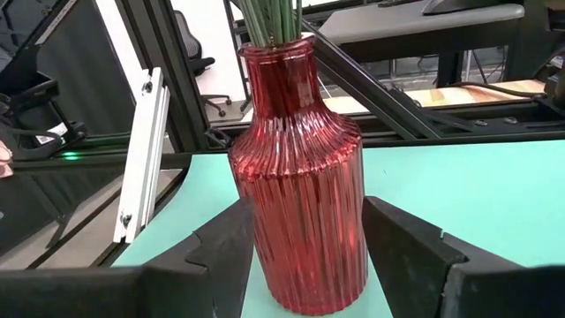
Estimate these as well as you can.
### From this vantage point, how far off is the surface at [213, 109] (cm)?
311.6 cm

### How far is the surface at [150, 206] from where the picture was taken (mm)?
240 mm

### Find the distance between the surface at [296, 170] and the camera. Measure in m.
0.104 m

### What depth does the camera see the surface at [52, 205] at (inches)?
66.3 in

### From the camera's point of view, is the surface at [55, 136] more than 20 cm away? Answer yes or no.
yes

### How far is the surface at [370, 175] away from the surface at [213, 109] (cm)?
305.7 cm

